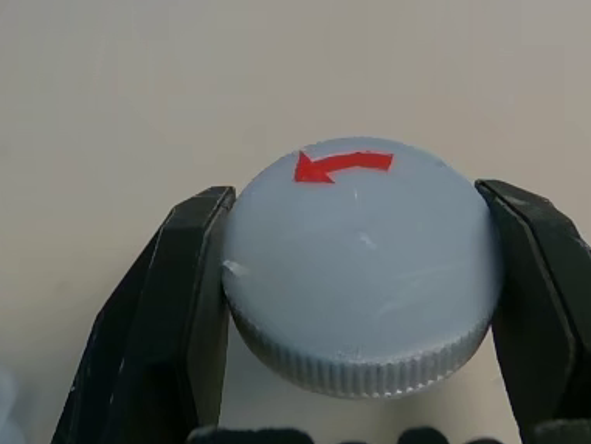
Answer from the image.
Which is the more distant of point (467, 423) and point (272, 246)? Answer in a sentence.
The more distant is point (467, 423).
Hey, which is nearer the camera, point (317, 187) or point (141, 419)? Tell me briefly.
Point (141, 419).
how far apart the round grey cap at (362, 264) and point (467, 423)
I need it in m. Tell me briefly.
Around 0.068 m, point to point.
